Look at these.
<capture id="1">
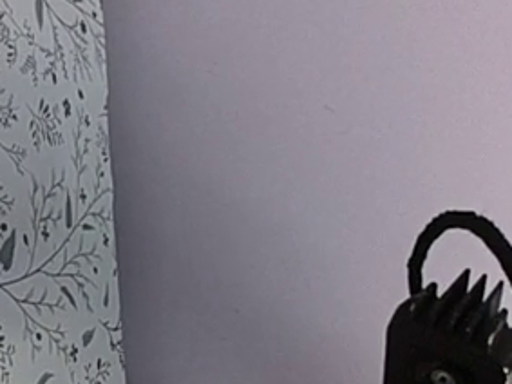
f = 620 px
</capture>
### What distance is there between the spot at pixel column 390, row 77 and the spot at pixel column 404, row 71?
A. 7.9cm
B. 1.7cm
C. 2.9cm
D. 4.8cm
B

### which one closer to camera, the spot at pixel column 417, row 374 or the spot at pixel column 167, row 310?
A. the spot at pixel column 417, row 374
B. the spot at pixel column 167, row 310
A

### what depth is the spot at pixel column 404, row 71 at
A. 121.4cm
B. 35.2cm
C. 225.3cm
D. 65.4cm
D

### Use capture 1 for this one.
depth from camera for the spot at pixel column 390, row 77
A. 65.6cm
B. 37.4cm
A

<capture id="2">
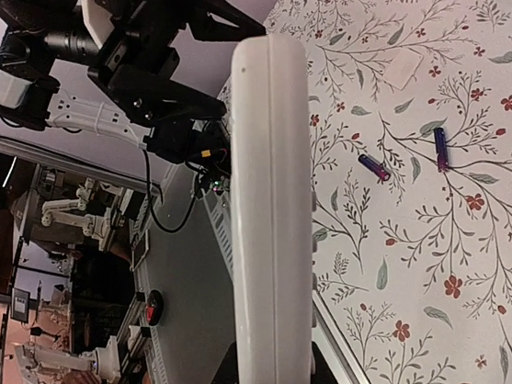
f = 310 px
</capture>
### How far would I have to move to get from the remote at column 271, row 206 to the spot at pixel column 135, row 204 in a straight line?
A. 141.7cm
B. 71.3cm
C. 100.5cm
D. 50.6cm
C

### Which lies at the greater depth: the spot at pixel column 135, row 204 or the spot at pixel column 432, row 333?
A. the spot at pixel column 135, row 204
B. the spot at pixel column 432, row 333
A

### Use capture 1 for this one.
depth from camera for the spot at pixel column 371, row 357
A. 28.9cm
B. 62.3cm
B

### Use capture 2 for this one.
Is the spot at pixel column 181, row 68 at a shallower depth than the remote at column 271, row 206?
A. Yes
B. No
B

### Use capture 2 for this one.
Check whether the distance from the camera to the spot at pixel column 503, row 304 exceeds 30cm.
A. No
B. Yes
A

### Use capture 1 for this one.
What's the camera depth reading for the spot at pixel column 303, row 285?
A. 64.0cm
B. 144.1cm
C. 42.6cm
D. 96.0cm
A

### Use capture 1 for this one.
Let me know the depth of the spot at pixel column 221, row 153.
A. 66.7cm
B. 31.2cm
A

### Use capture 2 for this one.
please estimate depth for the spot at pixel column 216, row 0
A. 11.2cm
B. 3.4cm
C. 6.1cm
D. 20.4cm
D

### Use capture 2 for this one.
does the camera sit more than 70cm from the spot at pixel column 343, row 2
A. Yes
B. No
B

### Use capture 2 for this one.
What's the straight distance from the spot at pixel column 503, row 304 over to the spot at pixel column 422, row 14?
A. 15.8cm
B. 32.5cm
B

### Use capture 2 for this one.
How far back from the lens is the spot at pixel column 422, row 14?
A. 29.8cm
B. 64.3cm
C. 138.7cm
A

